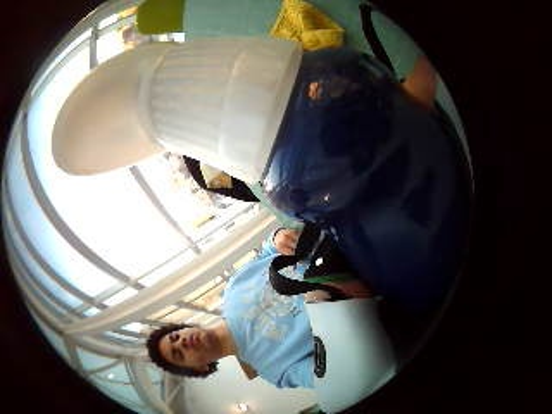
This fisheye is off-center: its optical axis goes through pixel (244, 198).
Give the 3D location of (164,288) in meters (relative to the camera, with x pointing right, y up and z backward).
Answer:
(-0.959, -1.095, -1.242)

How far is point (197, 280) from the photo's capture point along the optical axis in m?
1.335

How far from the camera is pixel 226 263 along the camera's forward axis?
4.861ft

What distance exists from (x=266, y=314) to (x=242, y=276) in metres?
0.174

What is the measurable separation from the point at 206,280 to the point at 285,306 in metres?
1.368

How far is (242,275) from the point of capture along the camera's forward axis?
1.585 feet

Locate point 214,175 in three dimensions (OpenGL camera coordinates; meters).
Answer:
(-0.166, 0.127, -0.723)

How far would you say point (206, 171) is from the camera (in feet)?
2.362

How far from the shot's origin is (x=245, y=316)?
36.3 cm

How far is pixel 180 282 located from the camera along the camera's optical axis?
130.2cm

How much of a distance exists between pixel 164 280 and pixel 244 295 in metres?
1.513

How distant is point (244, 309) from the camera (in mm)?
384

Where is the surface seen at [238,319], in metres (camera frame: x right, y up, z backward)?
(-0.021, -0.432, -0.364)

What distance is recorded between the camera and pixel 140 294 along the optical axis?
1.151 m

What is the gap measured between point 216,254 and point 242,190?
3.655 feet

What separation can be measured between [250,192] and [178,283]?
1.412m

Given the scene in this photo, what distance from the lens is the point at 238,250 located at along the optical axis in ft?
5.025
